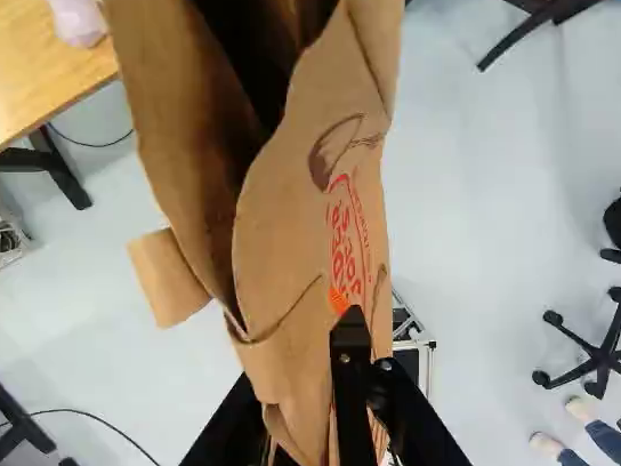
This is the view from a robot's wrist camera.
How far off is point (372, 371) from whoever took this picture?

roughly 0.12 metres

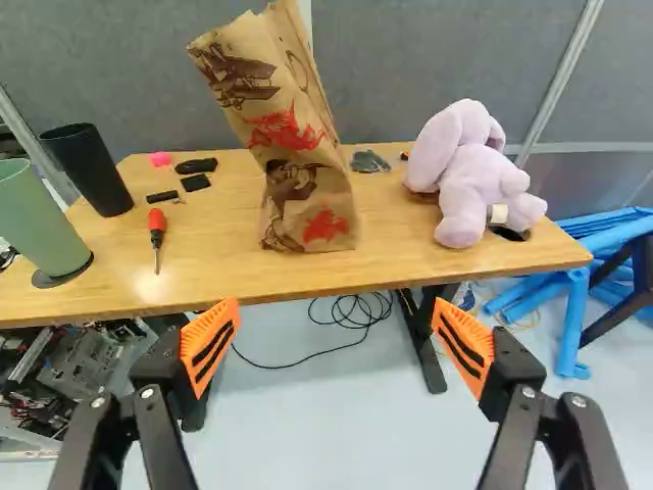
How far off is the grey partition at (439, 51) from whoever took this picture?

roughly 0.80 metres

